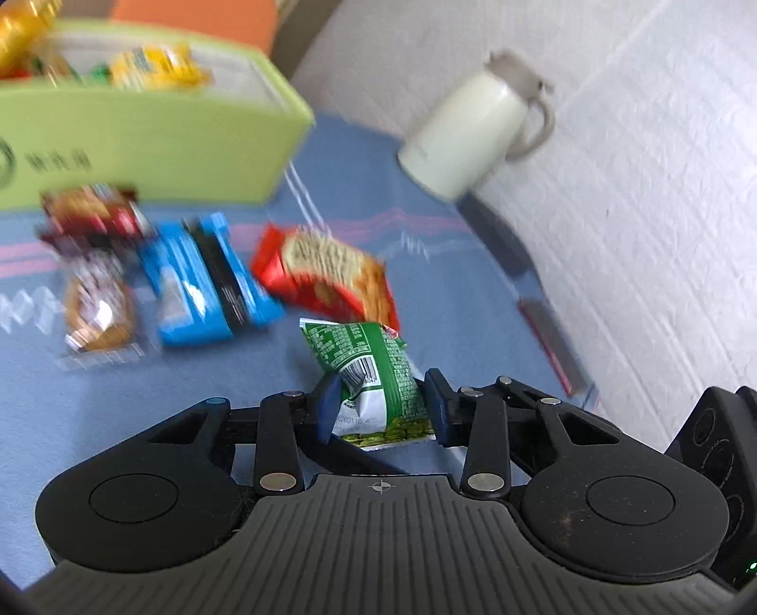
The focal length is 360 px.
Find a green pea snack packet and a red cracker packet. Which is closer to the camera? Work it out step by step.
Green pea snack packet: pixel (382, 408), depth ≈ 14.3 cm
Red cracker packet: pixel (303, 267), depth ≈ 21.7 cm
Depths: 14.3 < 21.7
Answer: green pea snack packet
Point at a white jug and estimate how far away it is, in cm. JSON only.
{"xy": [474, 127], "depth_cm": 47.2}
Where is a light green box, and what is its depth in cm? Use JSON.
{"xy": [224, 142], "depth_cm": 20.6}
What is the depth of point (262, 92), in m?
0.27
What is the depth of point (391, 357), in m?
0.16
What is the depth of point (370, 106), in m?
0.77
